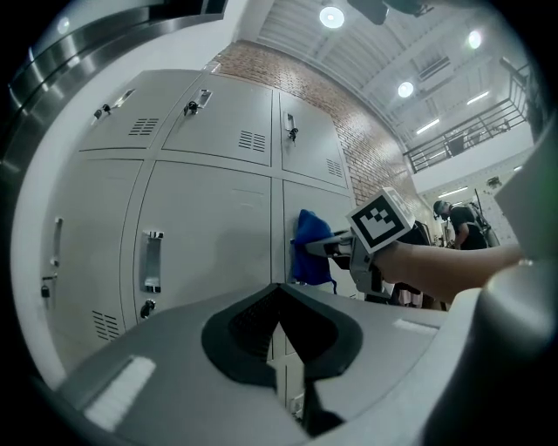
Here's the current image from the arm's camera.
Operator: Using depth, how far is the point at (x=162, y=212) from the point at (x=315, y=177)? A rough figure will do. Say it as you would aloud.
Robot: Thirty-nine centimetres.
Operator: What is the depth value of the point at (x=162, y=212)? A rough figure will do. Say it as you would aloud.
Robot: Twenty centimetres.
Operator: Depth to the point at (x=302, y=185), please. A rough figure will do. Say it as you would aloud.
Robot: Thirty-four centimetres.
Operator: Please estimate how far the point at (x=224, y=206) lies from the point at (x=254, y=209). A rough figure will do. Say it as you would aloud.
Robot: Six centimetres.
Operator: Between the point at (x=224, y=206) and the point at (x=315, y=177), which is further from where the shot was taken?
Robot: The point at (x=315, y=177).
